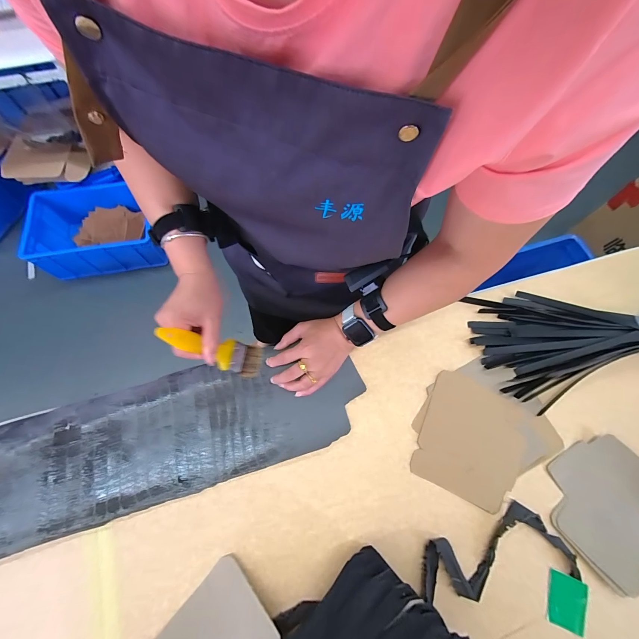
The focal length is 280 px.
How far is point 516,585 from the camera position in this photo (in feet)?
1.26

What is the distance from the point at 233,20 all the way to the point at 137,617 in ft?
1.98

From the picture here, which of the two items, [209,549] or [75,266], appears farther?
[75,266]

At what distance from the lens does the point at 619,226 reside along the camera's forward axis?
3.764 ft

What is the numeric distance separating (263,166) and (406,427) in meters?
0.42

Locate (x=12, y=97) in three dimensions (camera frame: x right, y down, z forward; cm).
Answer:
(-136.1, -98.6, 125.2)

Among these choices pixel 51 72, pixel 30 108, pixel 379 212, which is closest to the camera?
pixel 379 212

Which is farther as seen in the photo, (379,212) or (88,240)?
(88,240)

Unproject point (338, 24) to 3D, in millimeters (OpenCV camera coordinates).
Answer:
(10, -157, 150)

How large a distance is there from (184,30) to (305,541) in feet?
1.76

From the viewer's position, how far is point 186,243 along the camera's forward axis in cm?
37.3

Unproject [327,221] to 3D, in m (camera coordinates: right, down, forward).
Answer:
(0.007, -0.083, 0.239)

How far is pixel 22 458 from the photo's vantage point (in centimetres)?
40.6

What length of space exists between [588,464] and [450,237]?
0.43 m

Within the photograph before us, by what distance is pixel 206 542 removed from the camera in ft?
1.27

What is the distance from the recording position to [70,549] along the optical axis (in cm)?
37.6

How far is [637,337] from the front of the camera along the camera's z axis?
0.48 meters

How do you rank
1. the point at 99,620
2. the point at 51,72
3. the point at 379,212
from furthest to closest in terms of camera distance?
the point at 51,72, the point at 99,620, the point at 379,212

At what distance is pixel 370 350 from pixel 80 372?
1.79 meters

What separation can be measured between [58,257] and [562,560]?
171.0cm

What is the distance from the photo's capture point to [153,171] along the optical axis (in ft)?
1.14

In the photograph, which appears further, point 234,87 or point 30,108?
point 30,108

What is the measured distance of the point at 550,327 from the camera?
1.658ft
